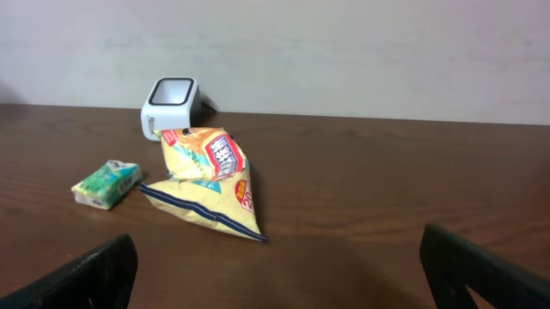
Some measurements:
Q1. Determine whether the surface at (528, 191) is located at a distance greater than 30 centimetres from the camera. Answer in JSON.
A1. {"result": true}

Q2. how far away is the surface at (465, 184) from the camera in this shot
Report lengths in centimetres. Answer in JSON.
A2. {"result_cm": 39.7}

Q3. When you look at this picture and think about how far things are from the camera, which would you say is nearer, the surface at (158, 234) or the surface at (47, 72)? Answer in JSON.
A3. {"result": "surface at (158, 234)"}

Q4. Say whether the surface at (263, 49) is located less than 30 centimetres from the camera that shot this. Answer in JSON.
A4. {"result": false}

